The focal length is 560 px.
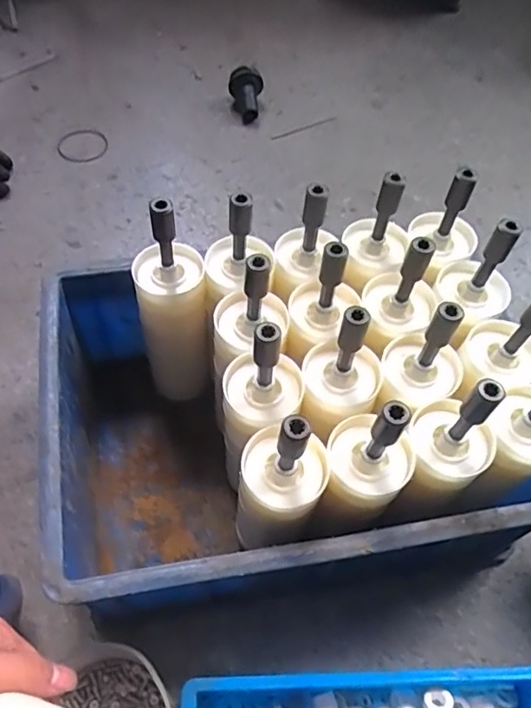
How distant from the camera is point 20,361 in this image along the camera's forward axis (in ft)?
2.016

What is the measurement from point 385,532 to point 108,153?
708 millimetres

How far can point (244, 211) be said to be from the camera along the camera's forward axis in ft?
1.464

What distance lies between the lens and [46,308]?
0.480 metres

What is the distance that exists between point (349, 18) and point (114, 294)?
0.906 meters

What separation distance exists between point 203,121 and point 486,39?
0.569m

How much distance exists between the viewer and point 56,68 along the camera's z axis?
95.9cm

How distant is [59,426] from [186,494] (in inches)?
6.52

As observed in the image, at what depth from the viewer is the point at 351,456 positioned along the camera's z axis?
396 millimetres

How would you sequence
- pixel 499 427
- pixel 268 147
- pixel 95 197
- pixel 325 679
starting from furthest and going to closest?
1. pixel 268 147
2. pixel 95 197
3. pixel 499 427
4. pixel 325 679

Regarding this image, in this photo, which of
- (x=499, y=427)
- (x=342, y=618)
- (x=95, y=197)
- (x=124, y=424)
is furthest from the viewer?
(x=95, y=197)

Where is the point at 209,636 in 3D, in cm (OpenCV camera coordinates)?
(-4.9, 24.7, 46.9)

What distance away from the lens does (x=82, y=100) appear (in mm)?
895

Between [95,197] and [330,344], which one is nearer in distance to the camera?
[330,344]

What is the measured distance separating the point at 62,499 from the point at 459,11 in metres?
1.177

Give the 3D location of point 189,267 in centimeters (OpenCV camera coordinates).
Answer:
(-6.6, -7.3, 48.6)

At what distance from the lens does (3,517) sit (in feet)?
1.710

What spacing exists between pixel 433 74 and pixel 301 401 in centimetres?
82.5

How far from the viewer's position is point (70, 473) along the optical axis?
1.396 feet

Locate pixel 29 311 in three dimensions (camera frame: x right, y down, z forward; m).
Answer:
(-0.277, -0.049, 0.654)

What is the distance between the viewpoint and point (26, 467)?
0.549m

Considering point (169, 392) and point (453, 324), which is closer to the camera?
point (453, 324)

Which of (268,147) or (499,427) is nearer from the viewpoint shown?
(499,427)
